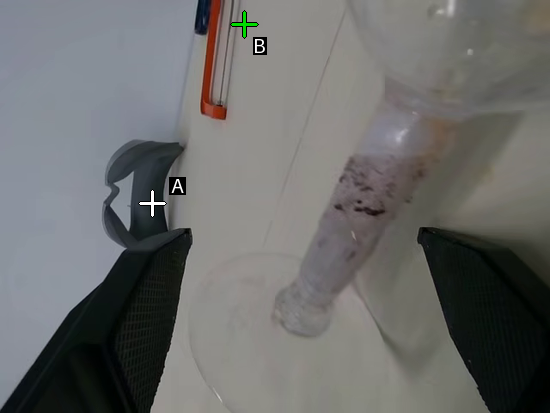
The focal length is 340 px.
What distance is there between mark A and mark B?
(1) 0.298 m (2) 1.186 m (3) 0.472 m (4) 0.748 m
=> 1
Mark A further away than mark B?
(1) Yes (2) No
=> 1
